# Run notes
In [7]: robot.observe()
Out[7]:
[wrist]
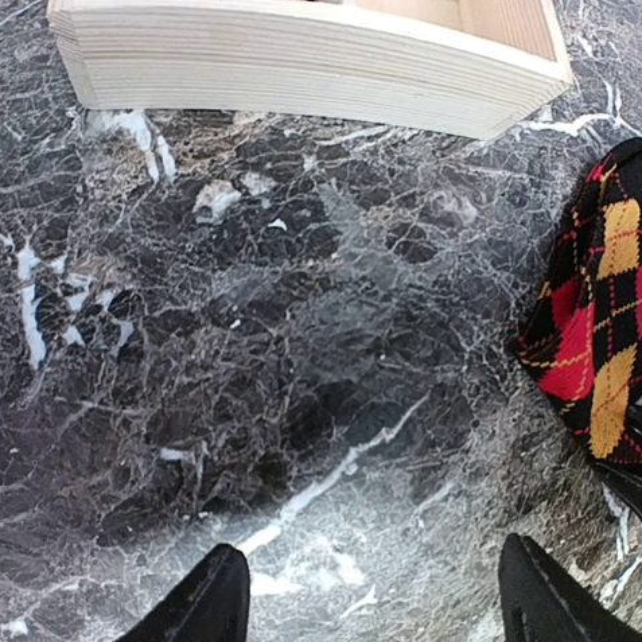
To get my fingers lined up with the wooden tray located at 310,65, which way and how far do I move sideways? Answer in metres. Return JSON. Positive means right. {"right_m": -0.019}
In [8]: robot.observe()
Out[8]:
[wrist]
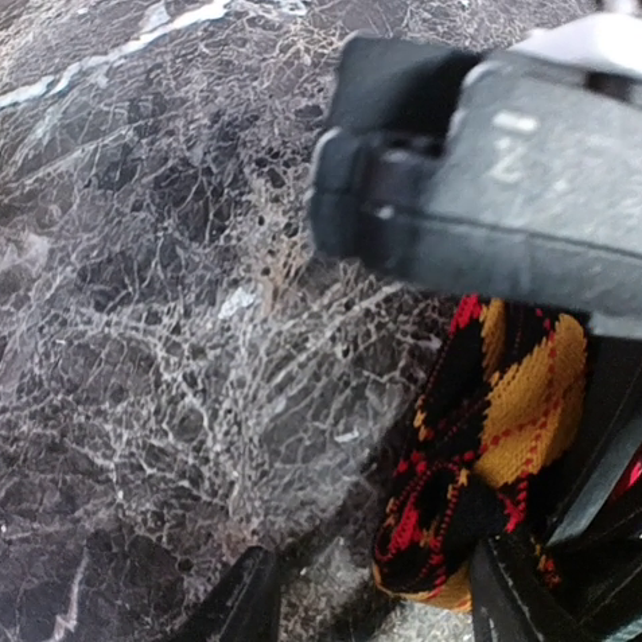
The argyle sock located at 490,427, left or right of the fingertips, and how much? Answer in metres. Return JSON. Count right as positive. {"right_m": 0.026}
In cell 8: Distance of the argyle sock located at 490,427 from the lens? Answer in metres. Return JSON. {"answer_m": 0.099}
